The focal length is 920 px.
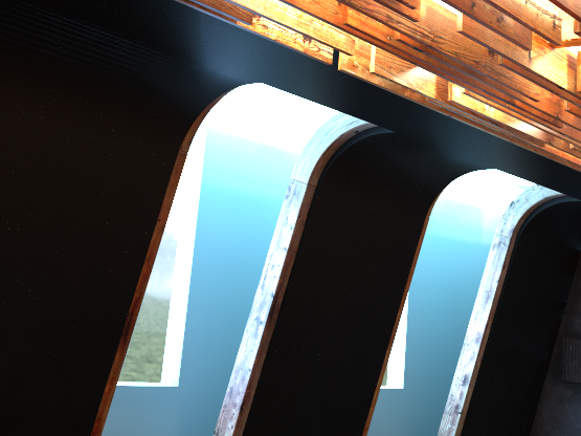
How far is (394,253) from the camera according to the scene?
7944 millimetres

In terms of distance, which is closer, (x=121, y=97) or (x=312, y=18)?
(x=312, y=18)

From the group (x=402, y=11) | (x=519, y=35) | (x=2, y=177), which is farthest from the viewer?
(x=2, y=177)

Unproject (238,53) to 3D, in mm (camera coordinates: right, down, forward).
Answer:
(-277, -870, 4849)

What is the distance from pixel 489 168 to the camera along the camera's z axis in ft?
25.5

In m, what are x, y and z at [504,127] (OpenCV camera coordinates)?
(1.26, -0.54, 5.53)

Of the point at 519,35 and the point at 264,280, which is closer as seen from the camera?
the point at 519,35

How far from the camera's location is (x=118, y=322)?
5868 millimetres

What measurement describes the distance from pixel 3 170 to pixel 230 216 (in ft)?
10.7

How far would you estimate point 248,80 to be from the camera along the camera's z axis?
5418 mm

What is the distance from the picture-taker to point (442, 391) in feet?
35.2

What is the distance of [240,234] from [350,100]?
2.67m

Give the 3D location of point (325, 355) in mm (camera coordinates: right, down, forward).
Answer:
(265, 1068, 7601)

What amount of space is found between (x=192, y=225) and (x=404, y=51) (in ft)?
13.0

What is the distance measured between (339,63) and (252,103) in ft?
12.2

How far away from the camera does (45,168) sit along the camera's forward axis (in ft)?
16.8

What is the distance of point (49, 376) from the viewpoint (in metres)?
5.59

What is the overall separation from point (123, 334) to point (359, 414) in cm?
291

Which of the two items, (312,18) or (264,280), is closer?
(312,18)

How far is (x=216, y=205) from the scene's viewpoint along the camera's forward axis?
7853 millimetres

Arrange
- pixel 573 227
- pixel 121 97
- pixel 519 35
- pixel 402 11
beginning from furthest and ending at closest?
pixel 573 227, pixel 121 97, pixel 519 35, pixel 402 11

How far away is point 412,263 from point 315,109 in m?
1.65

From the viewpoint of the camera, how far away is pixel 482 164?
24.9 ft
